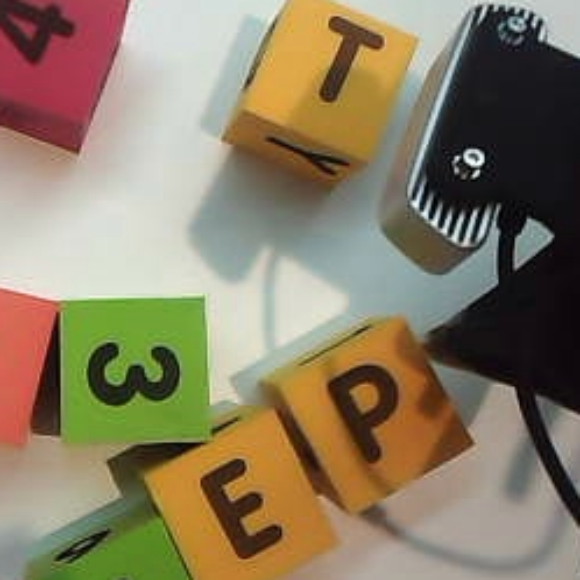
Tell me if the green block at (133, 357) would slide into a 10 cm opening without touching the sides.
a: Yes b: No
a
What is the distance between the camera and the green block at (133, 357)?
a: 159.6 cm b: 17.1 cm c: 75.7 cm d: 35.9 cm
d
